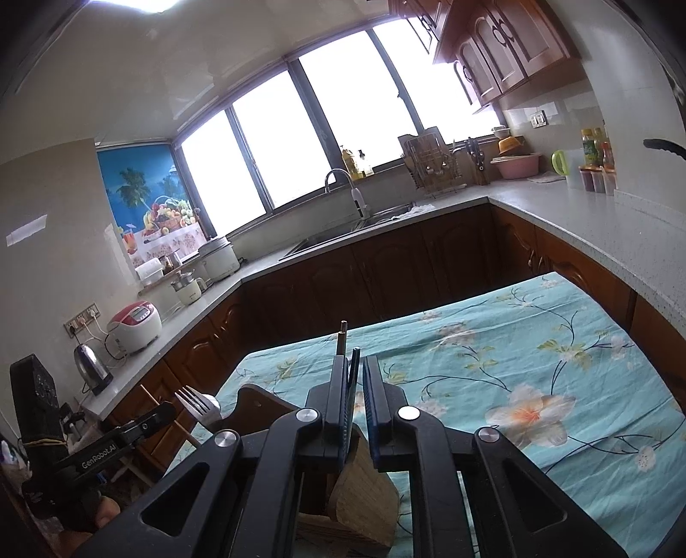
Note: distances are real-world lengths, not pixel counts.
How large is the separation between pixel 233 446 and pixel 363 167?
5.885ft

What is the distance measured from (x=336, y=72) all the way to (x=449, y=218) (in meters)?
1.444

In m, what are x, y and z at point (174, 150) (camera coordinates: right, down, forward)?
(-1.628, -1.343, 1.806)

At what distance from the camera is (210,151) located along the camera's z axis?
185.5 centimetres

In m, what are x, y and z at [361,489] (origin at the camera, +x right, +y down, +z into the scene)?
(0.009, 0.132, 0.143)

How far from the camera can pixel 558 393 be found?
22.4 centimetres

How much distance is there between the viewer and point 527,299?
15.76 inches

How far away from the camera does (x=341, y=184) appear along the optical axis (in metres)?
1.684

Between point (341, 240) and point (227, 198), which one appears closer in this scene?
point (341, 240)

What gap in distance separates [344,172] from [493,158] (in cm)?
95.2

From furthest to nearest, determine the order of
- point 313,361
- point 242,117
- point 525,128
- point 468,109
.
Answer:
point 242,117 → point 468,109 → point 525,128 → point 313,361

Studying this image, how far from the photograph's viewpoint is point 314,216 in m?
1.829

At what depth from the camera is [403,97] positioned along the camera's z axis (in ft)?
4.775

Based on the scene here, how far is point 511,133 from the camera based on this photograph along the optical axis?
1.361 meters

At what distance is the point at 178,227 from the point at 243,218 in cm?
58.7

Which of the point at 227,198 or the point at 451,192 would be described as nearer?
the point at 451,192

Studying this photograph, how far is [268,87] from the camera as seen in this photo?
5.114 ft
